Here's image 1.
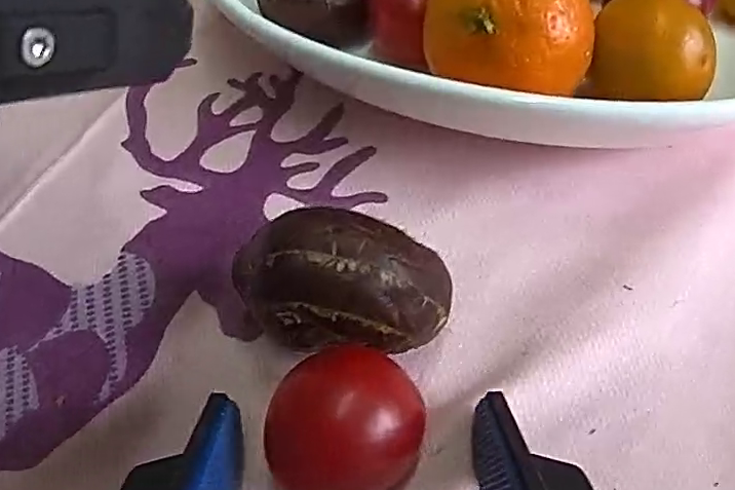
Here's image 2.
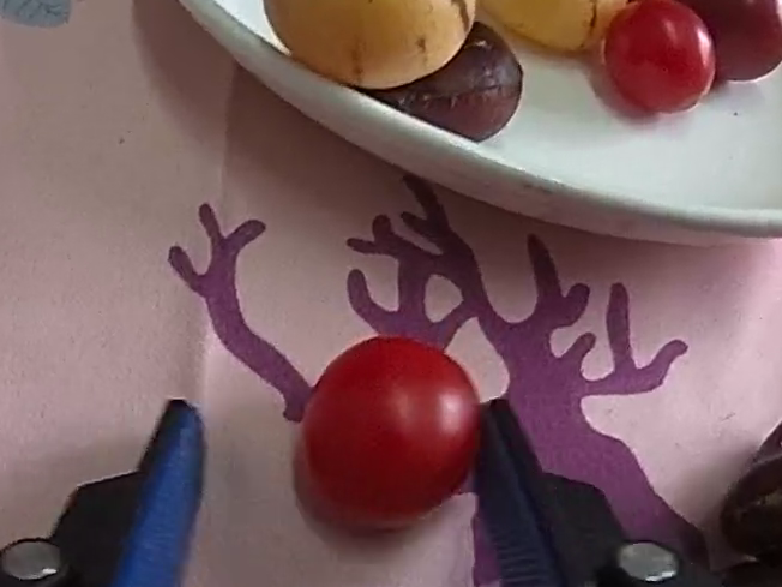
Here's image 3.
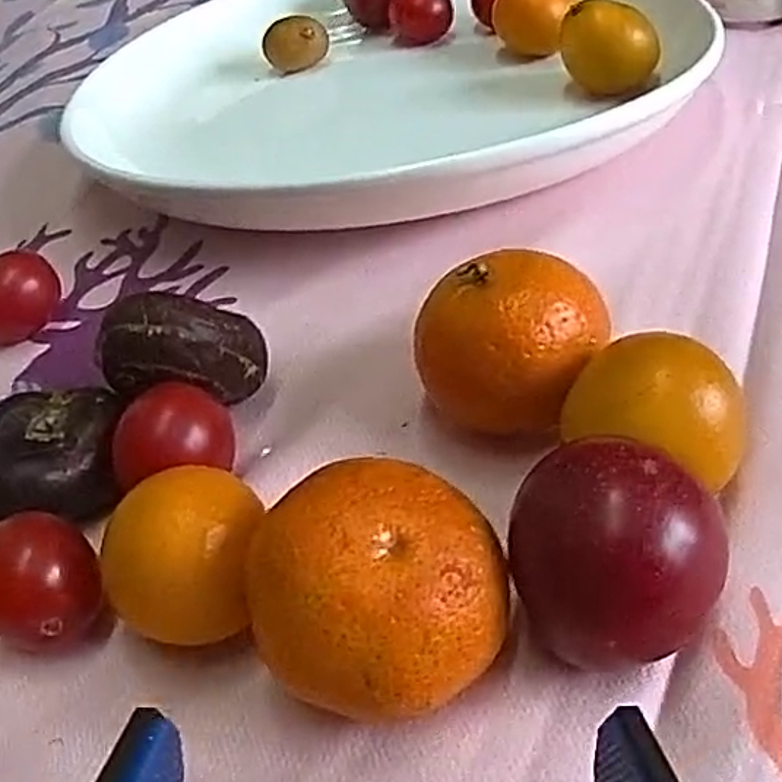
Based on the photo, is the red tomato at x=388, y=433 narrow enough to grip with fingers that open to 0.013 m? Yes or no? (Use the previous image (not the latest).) no
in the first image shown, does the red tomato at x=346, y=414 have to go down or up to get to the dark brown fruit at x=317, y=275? up
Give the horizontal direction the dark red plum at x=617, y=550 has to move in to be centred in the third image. left
